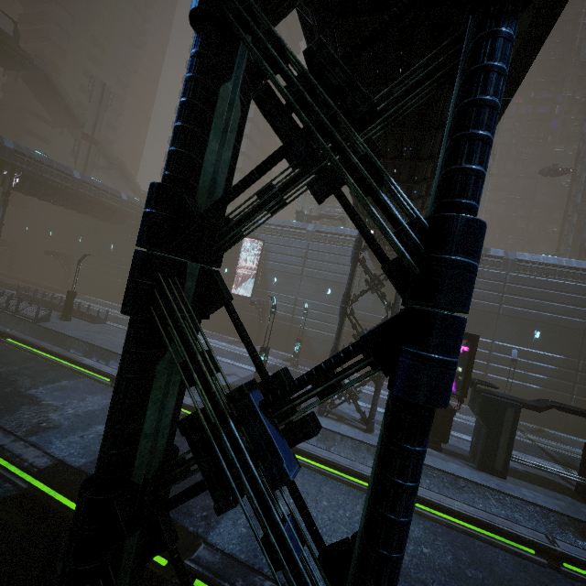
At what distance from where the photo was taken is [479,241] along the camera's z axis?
6.48 ft

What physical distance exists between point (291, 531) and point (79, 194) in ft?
131

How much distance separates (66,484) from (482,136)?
37.3 feet

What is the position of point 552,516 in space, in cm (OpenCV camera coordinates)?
(1010, 871, 1140)

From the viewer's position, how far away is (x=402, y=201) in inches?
89.0

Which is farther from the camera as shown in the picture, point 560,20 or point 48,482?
point 560,20

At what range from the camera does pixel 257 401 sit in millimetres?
2475

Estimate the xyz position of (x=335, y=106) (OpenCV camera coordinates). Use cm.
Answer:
(35, -151, 238)

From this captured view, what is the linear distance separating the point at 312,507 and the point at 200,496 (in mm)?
3832

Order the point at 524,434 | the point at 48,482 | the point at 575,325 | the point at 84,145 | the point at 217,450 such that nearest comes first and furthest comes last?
1. the point at 217,450
2. the point at 48,482
3. the point at 524,434
4. the point at 575,325
5. the point at 84,145

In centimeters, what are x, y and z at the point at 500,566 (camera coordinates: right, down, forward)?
(667, 880, 943)

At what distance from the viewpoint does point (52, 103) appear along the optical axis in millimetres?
40500

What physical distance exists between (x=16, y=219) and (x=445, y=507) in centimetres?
6261

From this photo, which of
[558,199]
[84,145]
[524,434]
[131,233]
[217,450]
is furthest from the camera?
[558,199]

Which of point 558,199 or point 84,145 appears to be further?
point 558,199

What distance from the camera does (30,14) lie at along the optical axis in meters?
48.8

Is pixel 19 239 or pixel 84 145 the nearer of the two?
pixel 84 145

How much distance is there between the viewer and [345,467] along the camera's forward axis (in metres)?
12.0

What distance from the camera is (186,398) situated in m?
15.0

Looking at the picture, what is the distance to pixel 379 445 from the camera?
2.38m

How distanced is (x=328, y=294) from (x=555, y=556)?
22416 mm

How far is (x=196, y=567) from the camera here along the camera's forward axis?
6.47 meters

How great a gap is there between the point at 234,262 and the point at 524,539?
29866 millimetres
